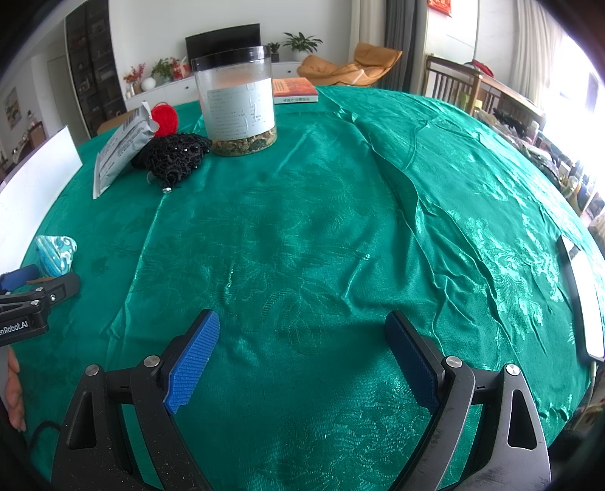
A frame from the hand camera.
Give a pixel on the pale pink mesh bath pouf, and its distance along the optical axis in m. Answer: I can't see the pale pink mesh bath pouf here.
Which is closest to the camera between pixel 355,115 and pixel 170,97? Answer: Pixel 355,115 is nearer.
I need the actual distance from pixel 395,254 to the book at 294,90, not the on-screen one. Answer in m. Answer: Best guess: 0.373 meters.
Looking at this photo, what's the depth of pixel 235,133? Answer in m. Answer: It's roughly 0.215 meters from the lens.
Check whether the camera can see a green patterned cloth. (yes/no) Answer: yes
